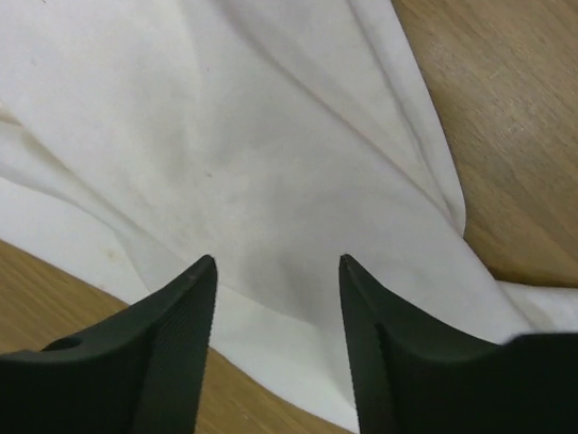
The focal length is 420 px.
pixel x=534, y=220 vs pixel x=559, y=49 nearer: pixel x=559, y=49
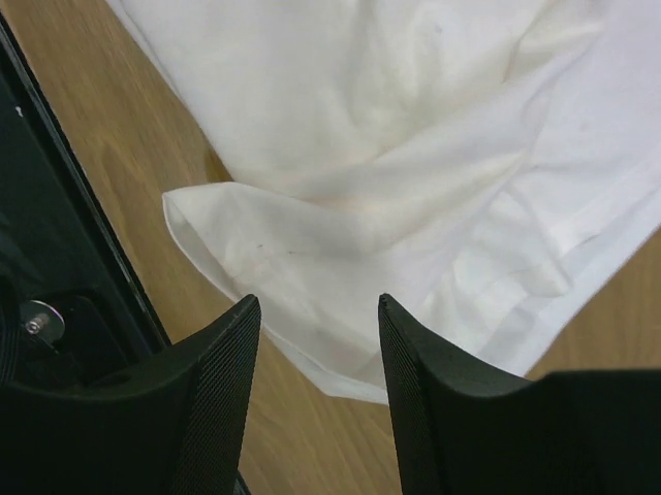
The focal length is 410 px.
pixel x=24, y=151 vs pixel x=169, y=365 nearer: pixel x=169, y=365
